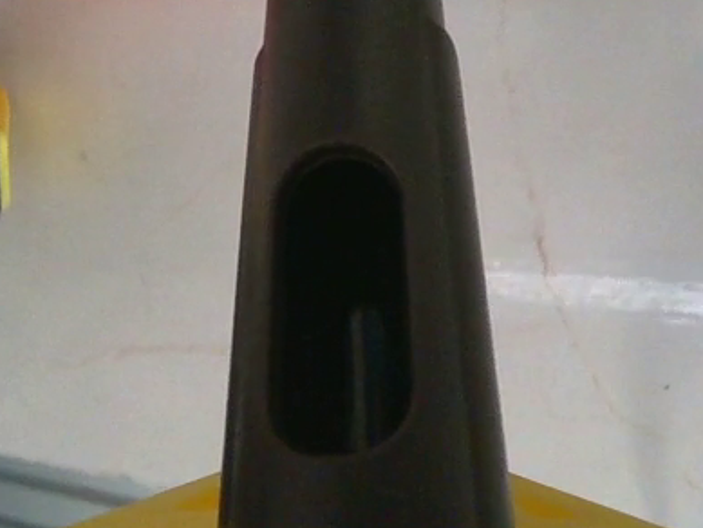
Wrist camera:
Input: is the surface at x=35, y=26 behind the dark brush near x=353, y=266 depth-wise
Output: Yep.
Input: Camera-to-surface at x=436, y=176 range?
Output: The surface at x=436, y=176 sits about 6.4 centimeters away.
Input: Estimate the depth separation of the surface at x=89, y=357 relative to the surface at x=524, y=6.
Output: Just about 10.7 centimeters.
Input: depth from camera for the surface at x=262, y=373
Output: The surface at x=262, y=373 sits about 5.8 centimeters away.
